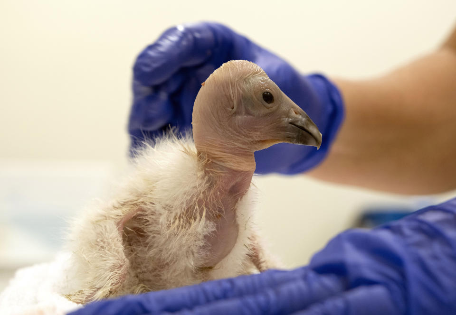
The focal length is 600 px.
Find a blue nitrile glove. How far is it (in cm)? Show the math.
Position in the image: (196, 62)
Endpoints: (134, 66), (341, 121)
Size in the image = √((341 - 134)² + (121 - 66)²) = 214 px
Actual size ≈ 13.0 cm
Depth = focal length × actual size / size in the image = 600 × 13.0 / 214 = 36.4 cm
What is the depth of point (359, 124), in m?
0.482
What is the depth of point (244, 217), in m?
0.261
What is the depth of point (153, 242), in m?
0.260
